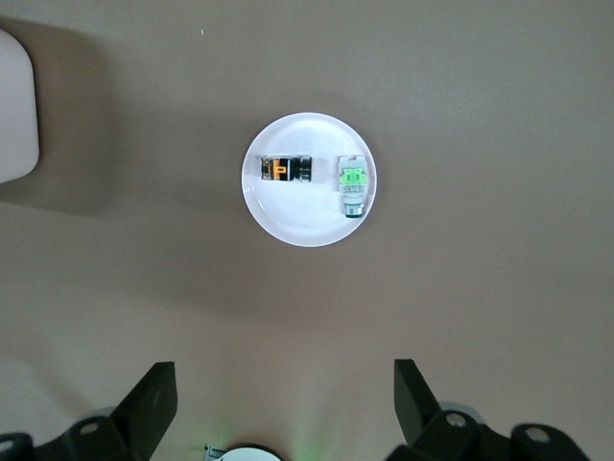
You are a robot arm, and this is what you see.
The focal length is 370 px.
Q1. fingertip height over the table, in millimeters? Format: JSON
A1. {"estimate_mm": 379}

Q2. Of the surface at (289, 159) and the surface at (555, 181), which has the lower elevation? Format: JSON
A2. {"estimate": "surface at (555, 181)"}

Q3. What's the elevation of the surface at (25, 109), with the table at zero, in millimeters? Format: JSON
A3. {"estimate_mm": 38}

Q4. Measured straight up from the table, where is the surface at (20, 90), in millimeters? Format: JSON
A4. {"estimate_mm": 44}

